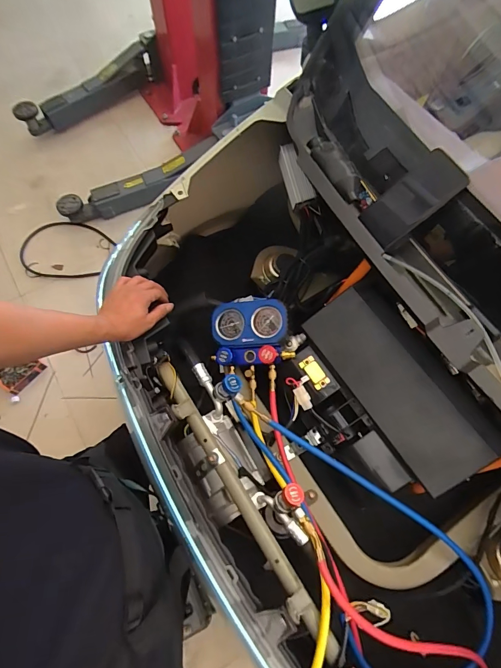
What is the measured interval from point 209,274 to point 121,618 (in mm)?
723

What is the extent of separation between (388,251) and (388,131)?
212 millimetres

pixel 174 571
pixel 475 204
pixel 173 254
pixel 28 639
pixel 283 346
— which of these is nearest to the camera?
pixel 28 639

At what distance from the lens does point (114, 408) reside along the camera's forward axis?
1.47m

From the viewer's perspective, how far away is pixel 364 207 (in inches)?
24.92

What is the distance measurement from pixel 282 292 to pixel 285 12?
224.0 centimetres

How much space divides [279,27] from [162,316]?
2398 millimetres

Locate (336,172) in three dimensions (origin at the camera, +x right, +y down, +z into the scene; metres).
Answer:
(0.143, -0.270, 0.610)

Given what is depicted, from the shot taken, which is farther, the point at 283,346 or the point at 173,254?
the point at 173,254

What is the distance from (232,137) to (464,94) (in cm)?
82.2

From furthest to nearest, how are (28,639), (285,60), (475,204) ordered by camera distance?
(285,60) → (475,204) → (28,639)

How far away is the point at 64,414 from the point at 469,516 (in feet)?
4.52

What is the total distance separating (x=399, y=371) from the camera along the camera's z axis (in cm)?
63.6

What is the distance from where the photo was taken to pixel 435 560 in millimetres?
635

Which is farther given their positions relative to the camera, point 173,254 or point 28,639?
point 173,254

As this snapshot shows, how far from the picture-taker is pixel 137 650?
1.136 ft

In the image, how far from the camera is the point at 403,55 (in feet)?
2.64

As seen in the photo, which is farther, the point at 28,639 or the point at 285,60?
the point at 285,60

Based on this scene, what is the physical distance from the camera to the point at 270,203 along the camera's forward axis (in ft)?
3.41

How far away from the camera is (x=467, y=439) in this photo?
0.58 meters

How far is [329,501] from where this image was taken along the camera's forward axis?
682mm

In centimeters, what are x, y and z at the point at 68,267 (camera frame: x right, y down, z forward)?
(-80.1, -29.4, 161.1)

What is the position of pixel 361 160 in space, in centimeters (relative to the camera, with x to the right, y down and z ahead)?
(20.0, -31.1, 65.8)
